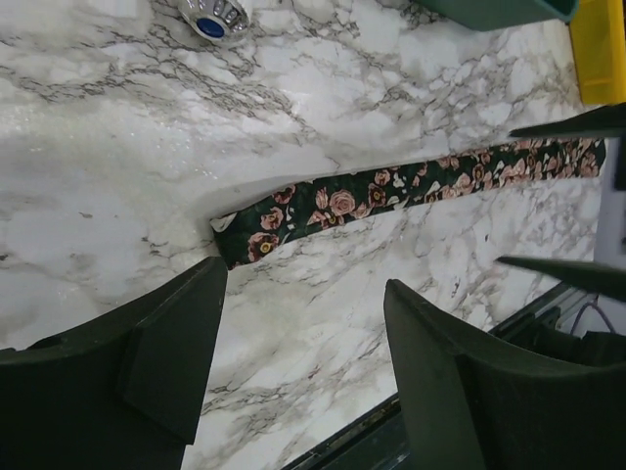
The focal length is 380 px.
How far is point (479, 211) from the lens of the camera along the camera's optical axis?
0.46 m

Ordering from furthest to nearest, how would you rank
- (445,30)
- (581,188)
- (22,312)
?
1. (581,188)
2. (445,30)
3. (22,312)

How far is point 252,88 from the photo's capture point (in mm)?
252

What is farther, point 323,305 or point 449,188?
point 449,188

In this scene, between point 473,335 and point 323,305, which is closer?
point 473,335

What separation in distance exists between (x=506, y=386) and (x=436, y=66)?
1.224 feet

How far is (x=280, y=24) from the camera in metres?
0.26

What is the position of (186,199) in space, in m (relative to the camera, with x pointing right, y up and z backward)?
(-0.080, 0.025, -0.237)

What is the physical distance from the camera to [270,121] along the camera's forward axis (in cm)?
26.5

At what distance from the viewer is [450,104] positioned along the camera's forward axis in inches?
15.37

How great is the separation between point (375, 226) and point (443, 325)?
0.837 feet

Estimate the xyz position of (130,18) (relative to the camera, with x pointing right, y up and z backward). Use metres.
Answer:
(-0.098, 0.118, -0.202)

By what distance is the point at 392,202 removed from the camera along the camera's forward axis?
340 mm

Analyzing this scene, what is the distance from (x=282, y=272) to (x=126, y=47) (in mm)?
173

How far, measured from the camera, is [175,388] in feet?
0.34

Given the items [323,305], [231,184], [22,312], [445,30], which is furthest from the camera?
[445,30]

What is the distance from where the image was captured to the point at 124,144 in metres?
0.21

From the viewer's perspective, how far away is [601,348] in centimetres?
54.0

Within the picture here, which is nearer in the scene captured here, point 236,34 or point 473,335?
point 473,335

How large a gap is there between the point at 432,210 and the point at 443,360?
336 millimetres

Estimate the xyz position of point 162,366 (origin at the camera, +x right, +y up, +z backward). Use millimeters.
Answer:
(-38, -32, -96)

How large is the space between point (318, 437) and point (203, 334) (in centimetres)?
27.4

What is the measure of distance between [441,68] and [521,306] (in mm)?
405
